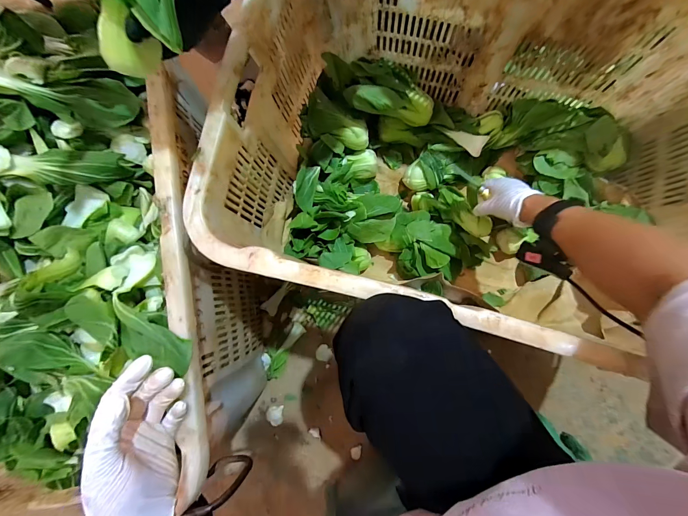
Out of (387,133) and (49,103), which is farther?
(387,133)

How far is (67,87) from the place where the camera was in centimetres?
37.8

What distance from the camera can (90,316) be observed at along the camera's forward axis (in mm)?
347

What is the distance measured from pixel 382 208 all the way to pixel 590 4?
0.38m

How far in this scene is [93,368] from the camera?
377 mm

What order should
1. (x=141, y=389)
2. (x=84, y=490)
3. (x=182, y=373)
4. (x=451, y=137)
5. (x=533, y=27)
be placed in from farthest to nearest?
(x=451, y=137) → (x=533, y=27) → (x=182, y=373) → (x=141, y=389) → (x=84, y=490)

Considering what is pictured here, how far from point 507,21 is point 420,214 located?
31.7 cm

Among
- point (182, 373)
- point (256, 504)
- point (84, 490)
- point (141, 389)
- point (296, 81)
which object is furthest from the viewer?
point (256, 504)

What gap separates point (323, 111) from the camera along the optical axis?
611 mm

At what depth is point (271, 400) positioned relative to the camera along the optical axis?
2.226ft

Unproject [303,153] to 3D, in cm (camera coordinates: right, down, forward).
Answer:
(-8.1, -20.7, 61.6)

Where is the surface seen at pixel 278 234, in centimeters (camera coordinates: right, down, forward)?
(-12.7, -4.5, 60.3)

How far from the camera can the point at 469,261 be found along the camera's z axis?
651 millimetres

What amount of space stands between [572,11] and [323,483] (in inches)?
35.40

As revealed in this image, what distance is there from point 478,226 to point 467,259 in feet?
0.24

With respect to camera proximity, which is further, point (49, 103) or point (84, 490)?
point (49, 103)

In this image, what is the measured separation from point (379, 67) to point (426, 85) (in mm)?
112

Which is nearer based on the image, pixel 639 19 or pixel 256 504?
pixel 639 19

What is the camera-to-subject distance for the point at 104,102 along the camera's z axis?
38.9 cm

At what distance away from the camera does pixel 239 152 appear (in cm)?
42.6

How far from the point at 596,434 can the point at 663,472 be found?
56.5 centimetres

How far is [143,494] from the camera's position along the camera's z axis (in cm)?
24.8

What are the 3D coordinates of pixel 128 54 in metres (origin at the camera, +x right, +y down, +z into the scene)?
(-0.191, -0.180, 0.275)
